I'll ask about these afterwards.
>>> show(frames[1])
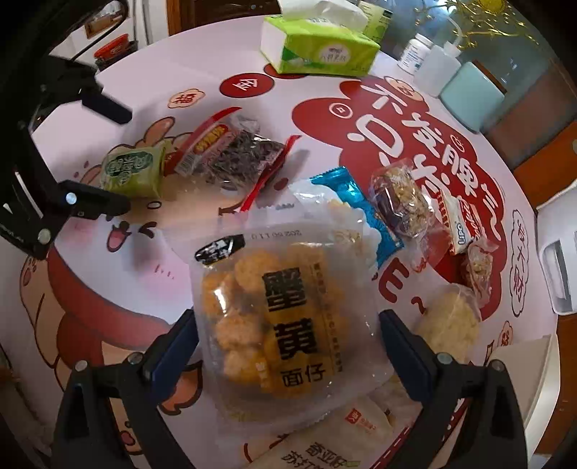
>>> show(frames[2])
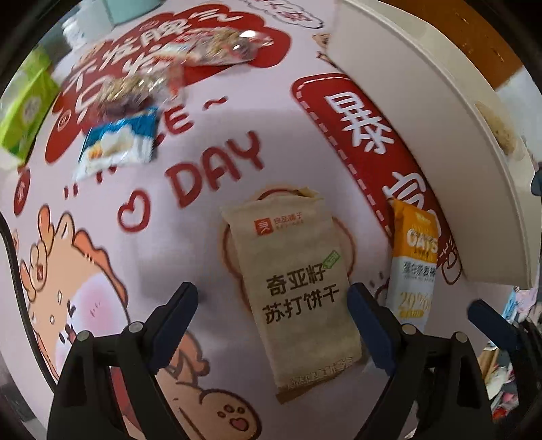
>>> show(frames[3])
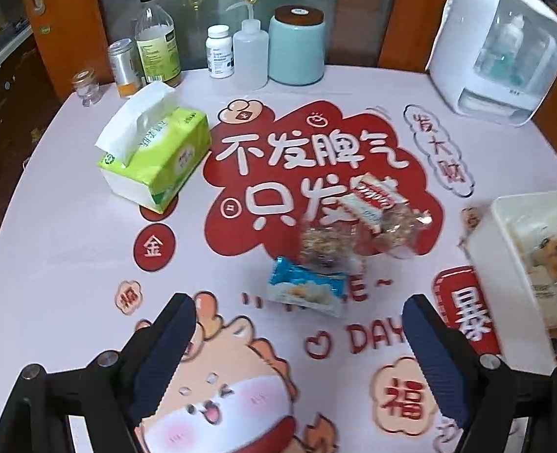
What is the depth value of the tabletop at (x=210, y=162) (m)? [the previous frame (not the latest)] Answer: 0.131m.
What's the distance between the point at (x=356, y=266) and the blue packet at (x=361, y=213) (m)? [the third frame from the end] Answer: 0.048m.
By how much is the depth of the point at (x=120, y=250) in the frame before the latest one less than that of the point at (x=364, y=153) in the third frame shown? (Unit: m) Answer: 0.313m.
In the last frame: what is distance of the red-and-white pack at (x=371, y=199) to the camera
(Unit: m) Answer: 0.364m.
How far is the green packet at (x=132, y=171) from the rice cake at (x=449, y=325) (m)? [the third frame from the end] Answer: 0.244m.
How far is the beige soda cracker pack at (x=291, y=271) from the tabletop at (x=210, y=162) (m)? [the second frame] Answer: 0.088m.
